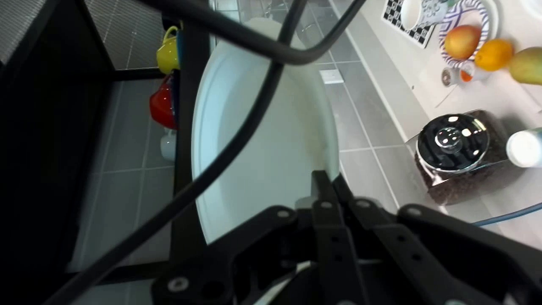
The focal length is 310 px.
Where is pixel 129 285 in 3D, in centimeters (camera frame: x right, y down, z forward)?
(-29.5, 26.9, 64.2)

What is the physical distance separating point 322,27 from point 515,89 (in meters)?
0.783

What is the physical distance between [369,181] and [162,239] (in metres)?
0.521

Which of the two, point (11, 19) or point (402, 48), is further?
point (11, 19)

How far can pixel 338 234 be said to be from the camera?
10.0cm

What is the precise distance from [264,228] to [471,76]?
79.0 cm

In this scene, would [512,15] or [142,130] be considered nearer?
[512,15]

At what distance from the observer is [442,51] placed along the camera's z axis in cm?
81.0

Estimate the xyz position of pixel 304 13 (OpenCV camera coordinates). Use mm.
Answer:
(134, -610, 1336)

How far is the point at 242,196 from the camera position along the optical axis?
0.249 meters

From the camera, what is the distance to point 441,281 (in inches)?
3.00

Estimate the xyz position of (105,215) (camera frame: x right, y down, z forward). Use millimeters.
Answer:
(-394, 142, 731)

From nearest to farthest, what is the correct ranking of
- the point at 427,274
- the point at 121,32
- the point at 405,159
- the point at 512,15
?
the point at 427,274, the point at 512,15, the point at 405,159, the point at 121,32

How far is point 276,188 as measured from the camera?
0.225 meters

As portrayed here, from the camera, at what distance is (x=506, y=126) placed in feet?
2.204

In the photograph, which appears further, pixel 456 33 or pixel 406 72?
pixel 406 72

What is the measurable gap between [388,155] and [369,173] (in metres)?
0.085

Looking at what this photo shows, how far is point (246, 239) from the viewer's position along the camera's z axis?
10.4cm

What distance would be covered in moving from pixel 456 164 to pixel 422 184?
0.561 ft

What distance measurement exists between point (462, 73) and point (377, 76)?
1.115ft

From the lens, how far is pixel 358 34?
4.019 ft

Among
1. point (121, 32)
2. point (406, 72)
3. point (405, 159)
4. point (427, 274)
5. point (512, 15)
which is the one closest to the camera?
point (427, 274)

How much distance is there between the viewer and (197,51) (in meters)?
0.564
